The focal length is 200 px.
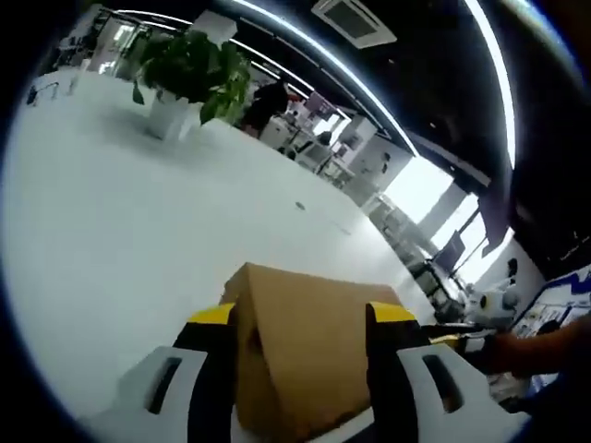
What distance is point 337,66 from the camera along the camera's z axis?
371.6 centimetres

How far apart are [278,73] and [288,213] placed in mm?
6467

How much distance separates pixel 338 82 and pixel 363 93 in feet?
2.600

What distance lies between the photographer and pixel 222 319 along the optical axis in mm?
88

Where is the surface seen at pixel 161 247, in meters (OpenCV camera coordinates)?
(-0.190, 0.037, 0.210)

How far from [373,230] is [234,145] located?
2.866 feet

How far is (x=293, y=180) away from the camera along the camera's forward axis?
32.76 inches

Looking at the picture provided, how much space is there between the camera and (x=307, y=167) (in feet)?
9.764

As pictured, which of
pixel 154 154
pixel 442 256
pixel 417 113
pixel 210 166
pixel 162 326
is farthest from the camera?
pixel 417 113

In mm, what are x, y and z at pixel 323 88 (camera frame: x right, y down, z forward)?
(712, -4482, 5516)

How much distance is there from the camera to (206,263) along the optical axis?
0.247 m

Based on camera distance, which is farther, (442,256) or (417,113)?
(417,113)

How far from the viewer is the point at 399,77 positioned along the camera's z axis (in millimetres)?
2695

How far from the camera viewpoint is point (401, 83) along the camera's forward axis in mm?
2855

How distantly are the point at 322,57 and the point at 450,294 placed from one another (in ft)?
17.324

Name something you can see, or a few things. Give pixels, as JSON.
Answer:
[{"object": "plant", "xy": [189, 65]}]

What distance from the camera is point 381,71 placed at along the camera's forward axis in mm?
2895

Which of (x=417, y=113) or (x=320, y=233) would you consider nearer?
(x=320, y=233)
